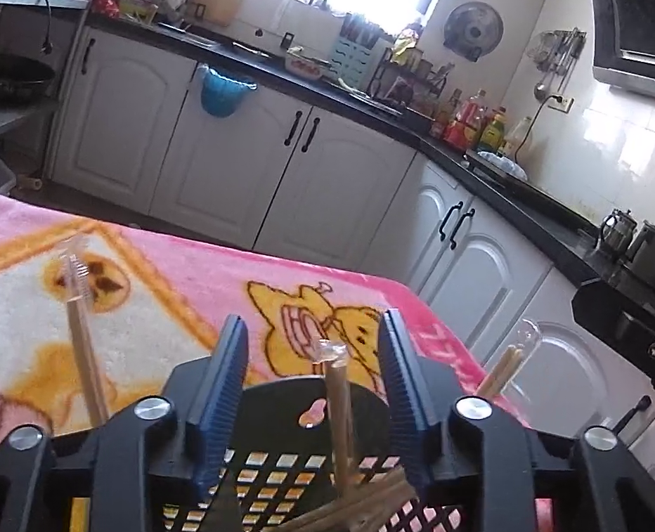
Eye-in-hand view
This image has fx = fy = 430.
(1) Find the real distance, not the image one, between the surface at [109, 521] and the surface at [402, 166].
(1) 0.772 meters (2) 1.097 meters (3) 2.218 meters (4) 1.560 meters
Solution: 4
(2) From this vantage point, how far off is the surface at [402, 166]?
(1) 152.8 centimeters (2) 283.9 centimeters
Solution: 1
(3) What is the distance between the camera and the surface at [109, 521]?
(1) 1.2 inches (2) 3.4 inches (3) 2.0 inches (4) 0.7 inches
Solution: 3
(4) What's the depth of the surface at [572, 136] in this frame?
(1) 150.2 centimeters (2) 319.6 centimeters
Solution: 1
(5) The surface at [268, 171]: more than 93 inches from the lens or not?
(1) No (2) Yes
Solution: 1
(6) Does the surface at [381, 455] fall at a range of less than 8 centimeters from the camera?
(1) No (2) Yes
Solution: 1
